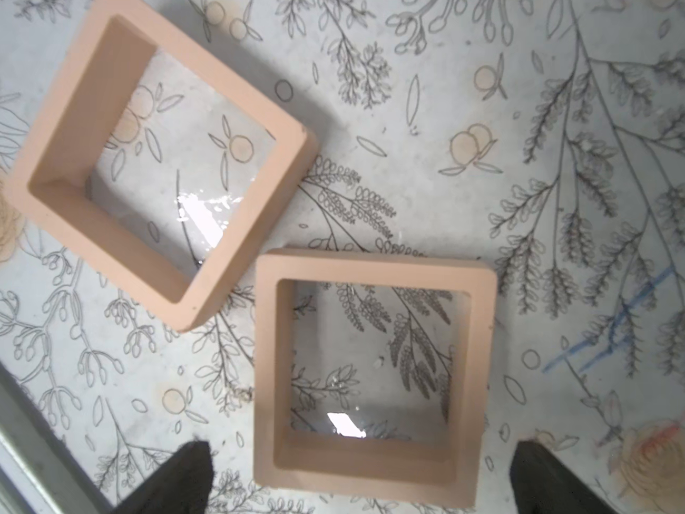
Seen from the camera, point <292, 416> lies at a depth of 0.131 m.
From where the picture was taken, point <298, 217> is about 0.122 m away.
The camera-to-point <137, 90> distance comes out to 0.124 m.
